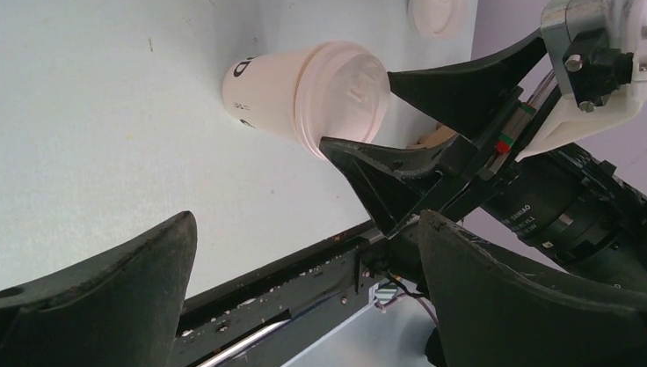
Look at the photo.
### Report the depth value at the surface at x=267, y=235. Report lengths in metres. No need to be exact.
It's 0.43 metres away.

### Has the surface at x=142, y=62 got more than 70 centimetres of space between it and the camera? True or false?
False.

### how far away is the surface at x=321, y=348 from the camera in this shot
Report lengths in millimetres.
It's about 566 millimetres away.

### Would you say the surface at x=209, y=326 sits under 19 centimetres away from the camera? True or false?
False.

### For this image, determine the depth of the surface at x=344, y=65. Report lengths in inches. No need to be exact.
That's 10 inches.

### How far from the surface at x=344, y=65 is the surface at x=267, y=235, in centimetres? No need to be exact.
Looks like 23 centimetres.

